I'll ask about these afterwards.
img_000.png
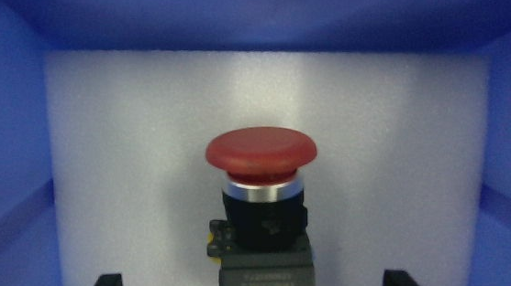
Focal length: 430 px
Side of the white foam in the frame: right.
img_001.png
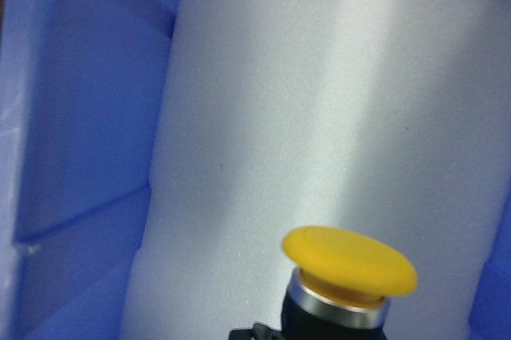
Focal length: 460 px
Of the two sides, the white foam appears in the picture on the right.
